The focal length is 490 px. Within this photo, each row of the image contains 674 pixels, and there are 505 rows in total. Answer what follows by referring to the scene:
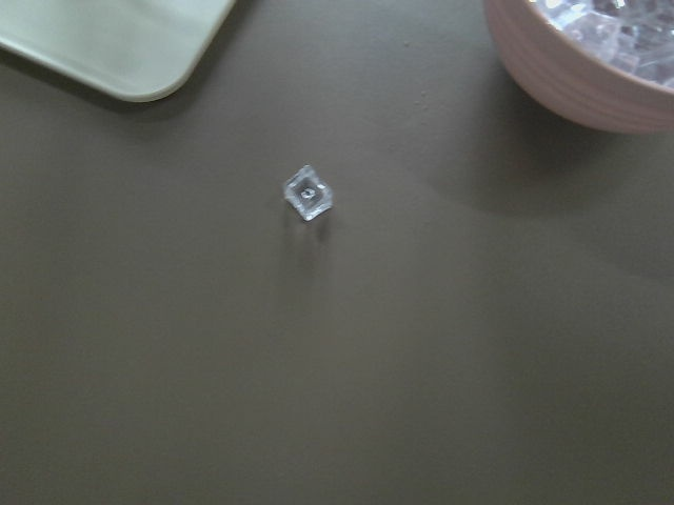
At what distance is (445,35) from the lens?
34.2 centimetres

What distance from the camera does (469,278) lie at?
29.0cm

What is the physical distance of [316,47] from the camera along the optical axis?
334 mm

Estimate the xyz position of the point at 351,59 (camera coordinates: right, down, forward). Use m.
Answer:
(0.009, -0.133, 0.332)

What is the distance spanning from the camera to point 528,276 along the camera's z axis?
0.294m

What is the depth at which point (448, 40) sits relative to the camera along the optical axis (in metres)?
0.341

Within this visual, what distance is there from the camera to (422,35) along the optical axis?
1.116ft

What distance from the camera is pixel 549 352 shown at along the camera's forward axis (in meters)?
0.281

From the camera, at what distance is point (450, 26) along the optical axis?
344 mm

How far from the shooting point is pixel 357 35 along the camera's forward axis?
0.338 meters
